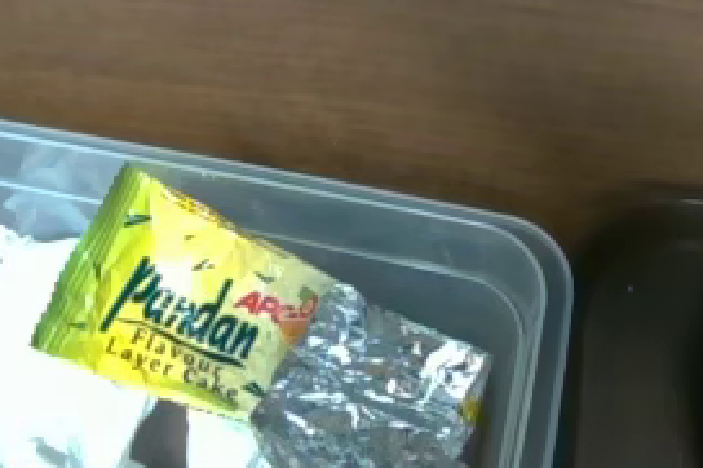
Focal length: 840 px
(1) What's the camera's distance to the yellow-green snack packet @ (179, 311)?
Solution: 24.1 cm or so.
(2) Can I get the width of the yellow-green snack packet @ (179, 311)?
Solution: Somewhere near 6.4 cm.
